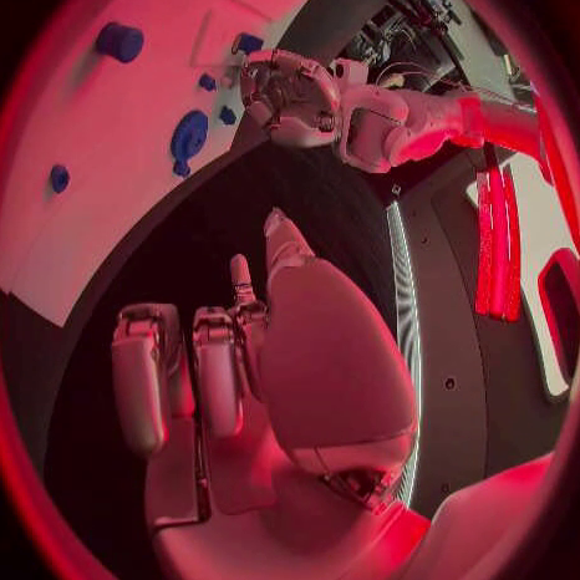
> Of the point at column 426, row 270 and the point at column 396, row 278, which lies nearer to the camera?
The point at column 426, row 270
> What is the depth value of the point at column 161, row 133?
0.12 meters
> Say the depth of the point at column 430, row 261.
1.42 meters
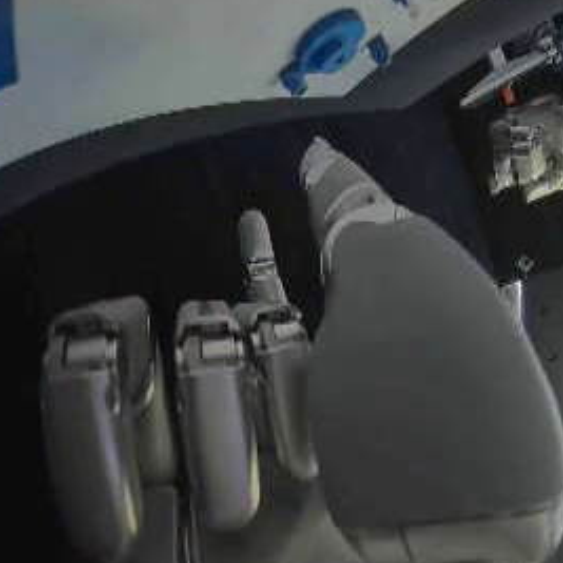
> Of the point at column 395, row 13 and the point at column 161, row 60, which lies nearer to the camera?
The point at column 161, row 60
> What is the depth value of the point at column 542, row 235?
1.88 meters
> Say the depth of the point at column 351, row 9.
0.17 meters
